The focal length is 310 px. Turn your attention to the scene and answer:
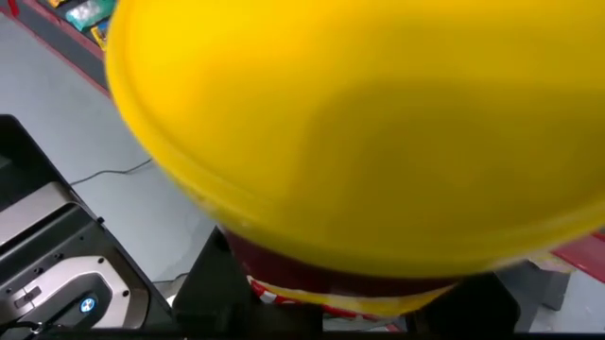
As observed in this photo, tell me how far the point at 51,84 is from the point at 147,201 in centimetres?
96.8

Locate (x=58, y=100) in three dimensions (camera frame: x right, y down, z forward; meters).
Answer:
(-1.292, -0.386, 1.633)

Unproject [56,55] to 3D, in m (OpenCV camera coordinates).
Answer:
(-1.403, -0.676, 1.759)

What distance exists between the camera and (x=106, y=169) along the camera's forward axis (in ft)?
4.753

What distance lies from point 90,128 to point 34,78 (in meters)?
0.556

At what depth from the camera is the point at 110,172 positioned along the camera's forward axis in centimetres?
145.5

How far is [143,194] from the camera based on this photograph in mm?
1397

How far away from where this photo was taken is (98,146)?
149.9 cm

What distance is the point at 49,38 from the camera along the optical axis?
1668mm

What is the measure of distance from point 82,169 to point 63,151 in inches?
6.29

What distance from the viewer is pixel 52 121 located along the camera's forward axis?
1.585 m

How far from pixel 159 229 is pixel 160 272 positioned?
0.589 feet

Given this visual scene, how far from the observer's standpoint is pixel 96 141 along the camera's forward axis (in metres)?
1.513

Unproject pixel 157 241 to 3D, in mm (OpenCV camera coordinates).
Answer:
(-607, 290, 1305)

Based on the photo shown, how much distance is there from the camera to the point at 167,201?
136.8cm

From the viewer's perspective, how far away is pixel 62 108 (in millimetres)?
1610
